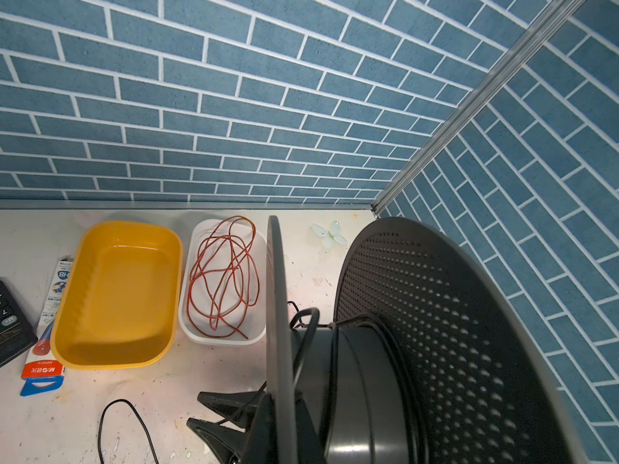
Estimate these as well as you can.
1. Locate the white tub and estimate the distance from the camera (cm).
<185, 321>, 43.3 cm
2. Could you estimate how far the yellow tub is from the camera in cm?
Somewhere near 43.3 cm.
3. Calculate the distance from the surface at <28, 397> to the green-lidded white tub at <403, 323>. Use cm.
I don't see a green-lidded white tub.
